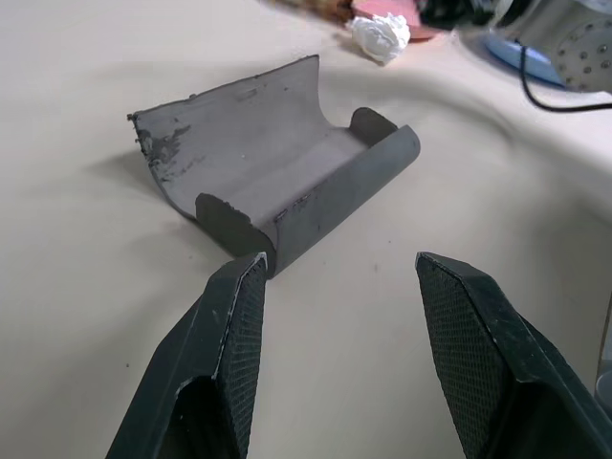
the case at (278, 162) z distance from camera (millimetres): 255
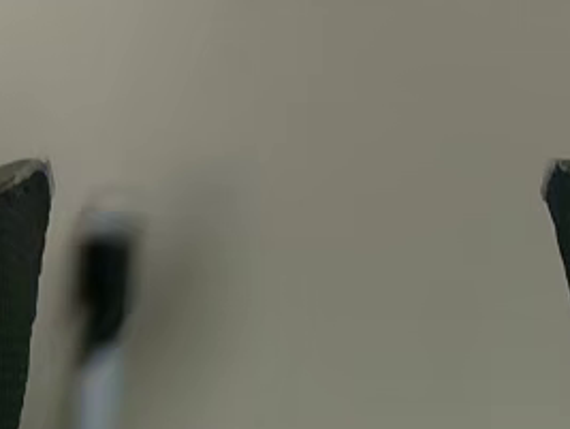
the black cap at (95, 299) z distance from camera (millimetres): 212
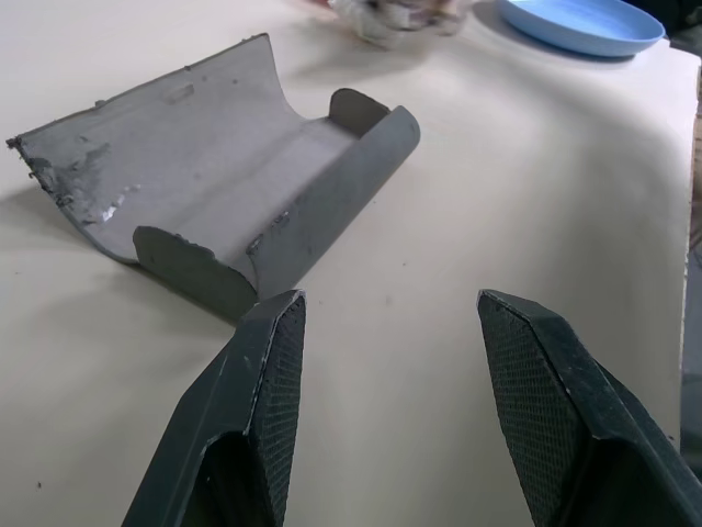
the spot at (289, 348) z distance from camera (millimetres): 84
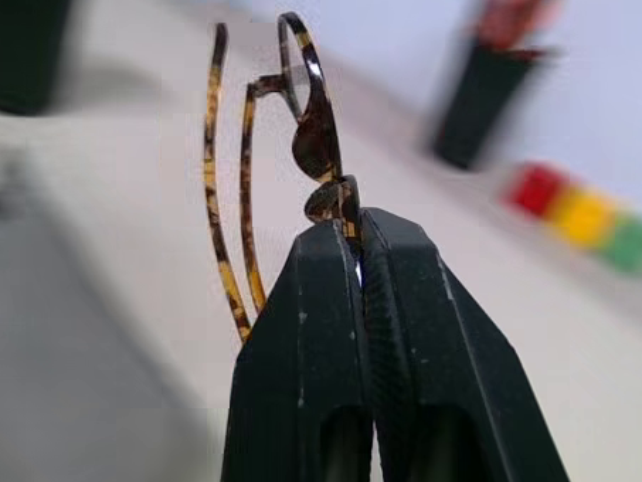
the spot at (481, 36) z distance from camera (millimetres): 498
